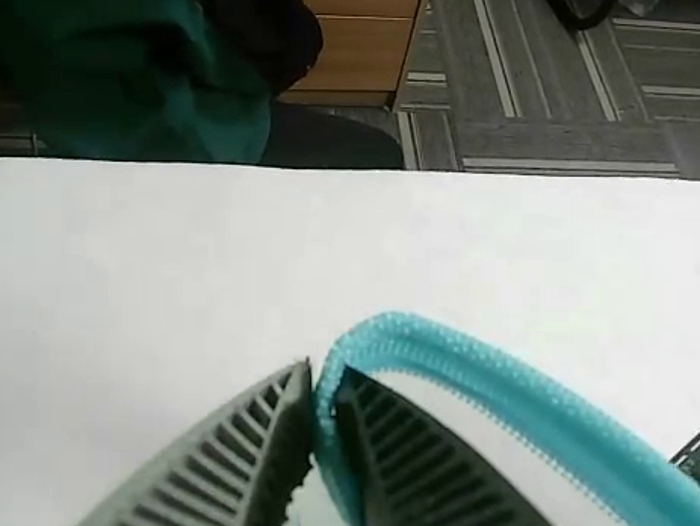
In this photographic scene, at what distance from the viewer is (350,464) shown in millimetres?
119

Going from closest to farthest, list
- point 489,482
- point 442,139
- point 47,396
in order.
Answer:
point 489,482, point 47,396, point 442,139

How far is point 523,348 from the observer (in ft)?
1.080

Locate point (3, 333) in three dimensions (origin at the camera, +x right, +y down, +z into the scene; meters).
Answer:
(-0.149, 0.030, 0.298)

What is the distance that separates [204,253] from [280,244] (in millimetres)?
36

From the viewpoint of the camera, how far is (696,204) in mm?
380

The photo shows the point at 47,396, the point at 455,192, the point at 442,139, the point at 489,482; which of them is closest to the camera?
the point at 489,482

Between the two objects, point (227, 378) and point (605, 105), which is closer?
point (227, 378)

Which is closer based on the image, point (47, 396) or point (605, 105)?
point (47, 396)

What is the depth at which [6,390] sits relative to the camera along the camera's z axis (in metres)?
0.289

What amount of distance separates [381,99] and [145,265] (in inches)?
47.40

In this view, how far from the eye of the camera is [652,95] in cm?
157.5

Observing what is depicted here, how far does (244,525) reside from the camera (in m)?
0.097

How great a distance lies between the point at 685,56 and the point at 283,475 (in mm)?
1828

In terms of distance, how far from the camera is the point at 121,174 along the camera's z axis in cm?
33.8

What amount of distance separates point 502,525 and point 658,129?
1.622 meters

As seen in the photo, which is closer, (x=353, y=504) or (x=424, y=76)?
(x=353, y=504)

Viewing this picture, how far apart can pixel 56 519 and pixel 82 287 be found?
0.097m

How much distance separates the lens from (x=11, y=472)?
0.908 feet

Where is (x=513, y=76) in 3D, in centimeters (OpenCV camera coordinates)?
(37.4, -42.8, 154.7)

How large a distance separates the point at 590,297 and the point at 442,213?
8.5cm

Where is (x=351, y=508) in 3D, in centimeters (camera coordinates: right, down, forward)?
(0.0, 4.2, 11.8)

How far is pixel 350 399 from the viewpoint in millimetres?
124
